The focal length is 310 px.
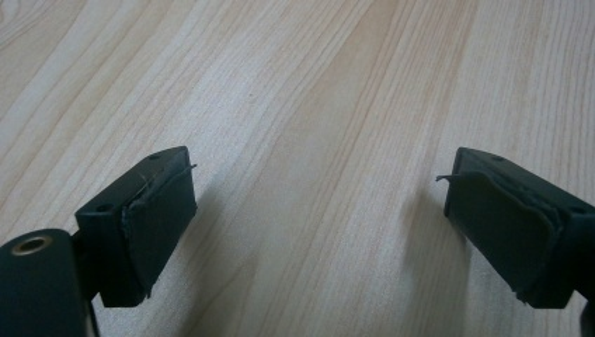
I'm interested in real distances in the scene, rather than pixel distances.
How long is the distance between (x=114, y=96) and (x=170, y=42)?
33 millimetres

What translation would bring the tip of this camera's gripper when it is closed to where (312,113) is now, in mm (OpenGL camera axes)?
(-4, 29, -2)

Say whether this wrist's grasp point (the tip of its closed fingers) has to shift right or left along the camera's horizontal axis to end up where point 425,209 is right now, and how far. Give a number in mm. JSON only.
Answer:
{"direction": "right", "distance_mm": 33}

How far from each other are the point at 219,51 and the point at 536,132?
129 millimetres

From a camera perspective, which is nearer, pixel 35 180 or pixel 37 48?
pixel 35 180

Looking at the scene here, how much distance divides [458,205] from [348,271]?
1.46 inches

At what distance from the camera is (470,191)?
0.08 m

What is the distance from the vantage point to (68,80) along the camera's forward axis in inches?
4.80

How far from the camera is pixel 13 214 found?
99 mm

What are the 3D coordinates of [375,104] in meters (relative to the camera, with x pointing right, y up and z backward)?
(0.030, 0.025, -0.118)

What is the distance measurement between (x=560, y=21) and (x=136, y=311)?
8.02 inches

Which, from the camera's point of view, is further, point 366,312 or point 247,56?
point 247,56

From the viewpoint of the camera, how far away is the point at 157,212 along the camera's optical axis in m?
0.07

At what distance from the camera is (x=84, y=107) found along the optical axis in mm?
116

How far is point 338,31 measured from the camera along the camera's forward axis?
133 mm

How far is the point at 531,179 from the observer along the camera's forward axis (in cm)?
6.8

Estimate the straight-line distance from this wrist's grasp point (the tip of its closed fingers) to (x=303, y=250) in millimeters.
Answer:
27

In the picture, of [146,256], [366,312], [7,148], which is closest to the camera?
[146,256]

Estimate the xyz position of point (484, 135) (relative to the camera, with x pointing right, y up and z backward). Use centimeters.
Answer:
(7.0, 1.2, -11.3)

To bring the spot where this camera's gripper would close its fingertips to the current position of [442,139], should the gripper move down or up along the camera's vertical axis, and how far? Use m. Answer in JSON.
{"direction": "up", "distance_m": 0.018}

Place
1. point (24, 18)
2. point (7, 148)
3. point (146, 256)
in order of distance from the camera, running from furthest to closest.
point (24, 18)
point (7, 148)
point (146, 256)

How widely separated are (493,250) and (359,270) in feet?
0.12

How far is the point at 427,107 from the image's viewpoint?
0.12 m

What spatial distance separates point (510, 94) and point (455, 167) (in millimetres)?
57

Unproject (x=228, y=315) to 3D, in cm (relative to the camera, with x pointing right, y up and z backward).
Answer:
(-2.0, -4.2, -8.8)

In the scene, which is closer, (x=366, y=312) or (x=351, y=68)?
(x=366, y=312)

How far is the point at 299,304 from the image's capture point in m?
0.09
